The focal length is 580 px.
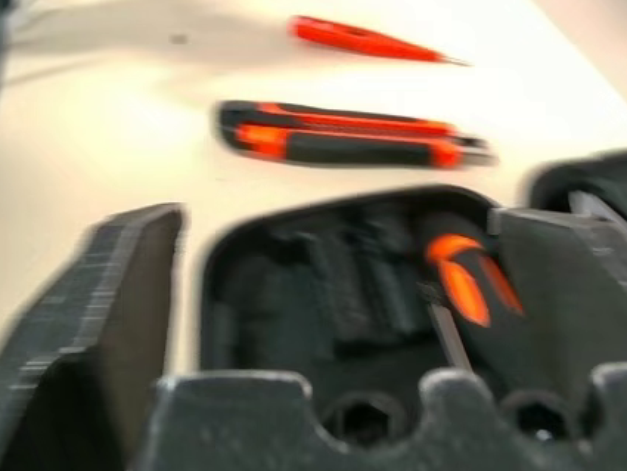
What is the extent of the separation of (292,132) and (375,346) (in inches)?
5.00

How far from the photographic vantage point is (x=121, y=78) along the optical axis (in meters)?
0.366

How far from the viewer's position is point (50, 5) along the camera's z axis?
0.418 meters

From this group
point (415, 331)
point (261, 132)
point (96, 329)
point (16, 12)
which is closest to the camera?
point (96, 329)

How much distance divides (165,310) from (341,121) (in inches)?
9.37

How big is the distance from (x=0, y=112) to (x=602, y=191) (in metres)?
0.342

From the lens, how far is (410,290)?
0.252 meters

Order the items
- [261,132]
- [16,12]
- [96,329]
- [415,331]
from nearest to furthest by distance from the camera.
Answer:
1. [96,329]
2. [415,331]
3. [261,132]
4. [16,12]

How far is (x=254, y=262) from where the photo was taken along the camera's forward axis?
0.261 meters

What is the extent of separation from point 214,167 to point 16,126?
131 mm

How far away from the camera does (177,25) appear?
397 mm

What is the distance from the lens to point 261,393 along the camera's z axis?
5.6cm

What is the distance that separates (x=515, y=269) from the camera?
97mm

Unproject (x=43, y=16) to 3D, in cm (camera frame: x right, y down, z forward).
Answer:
(-19.6, -15.9, 41.1)

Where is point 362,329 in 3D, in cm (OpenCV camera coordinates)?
(2.0, 3.8, 23.8)

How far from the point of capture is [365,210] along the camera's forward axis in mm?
267

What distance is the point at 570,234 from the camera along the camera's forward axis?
79 millimetres

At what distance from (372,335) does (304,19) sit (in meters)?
0.229

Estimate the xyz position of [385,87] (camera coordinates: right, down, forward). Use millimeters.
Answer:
(43, -88, 342)

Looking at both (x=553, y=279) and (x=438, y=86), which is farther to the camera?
(x=438, y=86)

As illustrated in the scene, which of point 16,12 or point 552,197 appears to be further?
point 16,12
